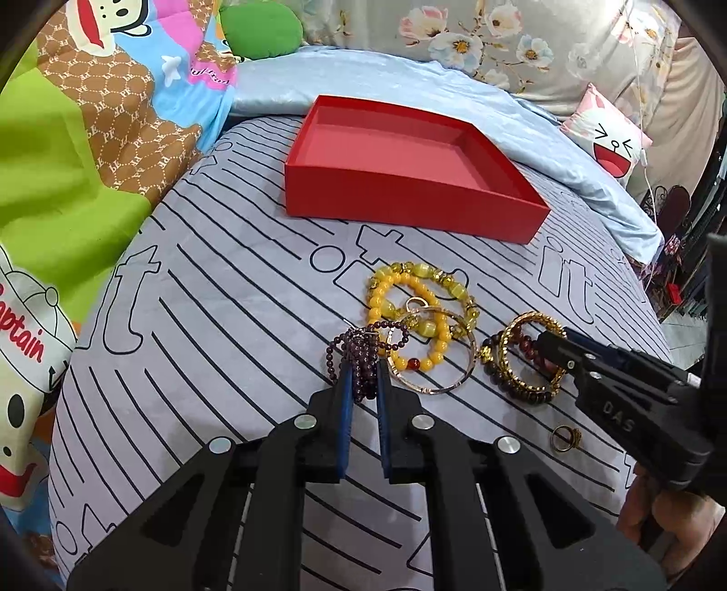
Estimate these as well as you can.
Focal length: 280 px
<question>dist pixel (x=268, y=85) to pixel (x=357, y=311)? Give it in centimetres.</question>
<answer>About 44.1 cm.</answer>
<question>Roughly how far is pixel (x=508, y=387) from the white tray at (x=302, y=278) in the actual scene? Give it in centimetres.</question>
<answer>I can't see the white tray here.</answer>
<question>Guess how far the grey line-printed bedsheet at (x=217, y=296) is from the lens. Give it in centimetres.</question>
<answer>About 16.6 cm.</answer>
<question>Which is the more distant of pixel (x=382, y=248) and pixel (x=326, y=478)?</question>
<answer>Pixel (x=382, y=248).</answer>
